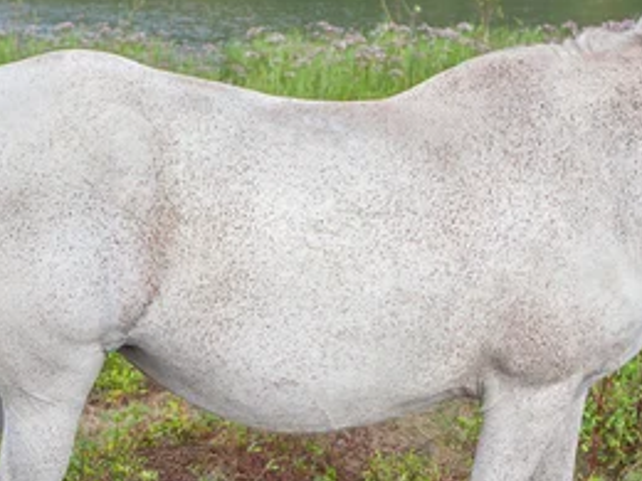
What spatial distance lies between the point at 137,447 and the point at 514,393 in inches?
81.9

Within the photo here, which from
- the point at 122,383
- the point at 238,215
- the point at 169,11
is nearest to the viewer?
the point at 238,215

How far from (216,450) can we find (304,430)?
1584 mm

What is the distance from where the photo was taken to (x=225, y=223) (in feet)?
9.24

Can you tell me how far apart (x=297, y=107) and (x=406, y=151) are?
296mm

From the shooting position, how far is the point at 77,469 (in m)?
4.29

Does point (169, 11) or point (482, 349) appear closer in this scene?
point (482, 349)

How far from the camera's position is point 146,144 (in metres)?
2.86

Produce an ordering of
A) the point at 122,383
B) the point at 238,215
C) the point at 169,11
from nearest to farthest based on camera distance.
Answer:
the point at 238,215 < the point at 122,383 < the point at 169,11

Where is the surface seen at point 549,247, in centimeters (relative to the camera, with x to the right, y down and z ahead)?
(55, 2, 287)

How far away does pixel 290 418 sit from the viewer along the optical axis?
297 centimetres

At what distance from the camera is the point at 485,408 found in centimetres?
298

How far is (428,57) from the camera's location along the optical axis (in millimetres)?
10100

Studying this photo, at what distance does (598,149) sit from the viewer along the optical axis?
9.74 ft

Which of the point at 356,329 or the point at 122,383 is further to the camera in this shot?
the point at 122,383

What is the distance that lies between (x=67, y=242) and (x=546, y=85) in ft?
4.07

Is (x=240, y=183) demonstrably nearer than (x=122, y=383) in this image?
Yes

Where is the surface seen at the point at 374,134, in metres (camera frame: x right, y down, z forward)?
(0.13, -0.26, 2.97)

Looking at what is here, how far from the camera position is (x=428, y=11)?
22.4 m

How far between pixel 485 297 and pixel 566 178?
1.18 feet

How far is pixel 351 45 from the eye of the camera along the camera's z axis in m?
10.7

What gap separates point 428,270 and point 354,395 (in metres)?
0.36

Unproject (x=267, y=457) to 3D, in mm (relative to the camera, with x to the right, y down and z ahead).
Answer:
(-202, 826, 4546)
